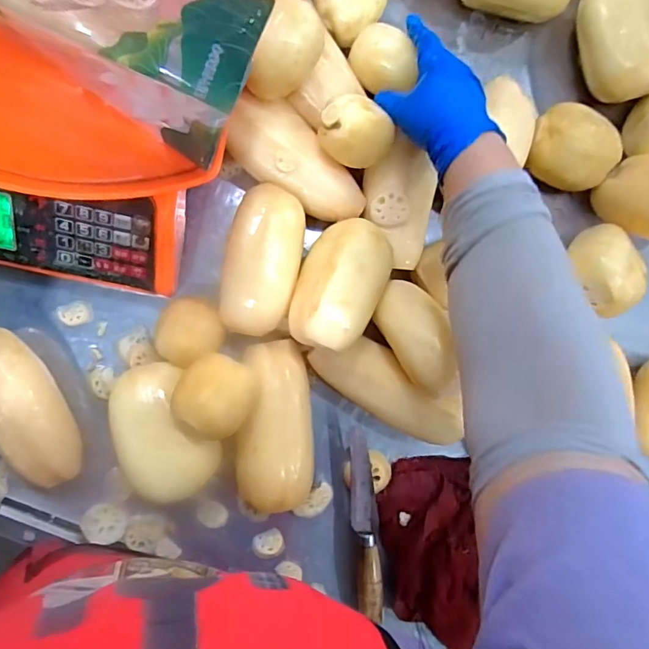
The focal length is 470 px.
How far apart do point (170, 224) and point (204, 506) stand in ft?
0.92

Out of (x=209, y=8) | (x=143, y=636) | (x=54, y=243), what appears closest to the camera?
(x=143, y=636)

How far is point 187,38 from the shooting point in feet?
0.89

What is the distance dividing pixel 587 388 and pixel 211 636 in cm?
25.1

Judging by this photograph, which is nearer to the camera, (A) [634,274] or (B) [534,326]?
(B) [534,326]

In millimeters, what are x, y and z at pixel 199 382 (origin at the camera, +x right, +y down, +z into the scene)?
(-108, 49, 391)

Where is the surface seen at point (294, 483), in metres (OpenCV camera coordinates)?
(-0.030, 0.148, 0.438)

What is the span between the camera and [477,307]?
13.57 inches

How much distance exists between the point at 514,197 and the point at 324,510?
0.35 meters

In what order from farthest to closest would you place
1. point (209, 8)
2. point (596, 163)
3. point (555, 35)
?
point (555, 35) > point (596, 163) > point (209, 8)

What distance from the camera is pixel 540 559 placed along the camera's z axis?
0.750ft

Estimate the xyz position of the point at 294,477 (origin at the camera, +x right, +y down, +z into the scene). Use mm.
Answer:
(-30, 143, 438)

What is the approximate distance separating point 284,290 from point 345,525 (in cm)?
26.8

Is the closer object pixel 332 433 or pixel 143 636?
pixel 143 636

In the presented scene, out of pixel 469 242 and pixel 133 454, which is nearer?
pixel 469 242

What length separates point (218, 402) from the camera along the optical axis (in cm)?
38.4

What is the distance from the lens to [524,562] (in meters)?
0.23

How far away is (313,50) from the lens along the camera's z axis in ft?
1.30

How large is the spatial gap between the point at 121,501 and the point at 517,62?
64.3cm

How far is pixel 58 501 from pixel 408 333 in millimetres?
378

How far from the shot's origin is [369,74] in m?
0.47

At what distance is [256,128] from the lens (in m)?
0.43

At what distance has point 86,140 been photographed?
380 mm
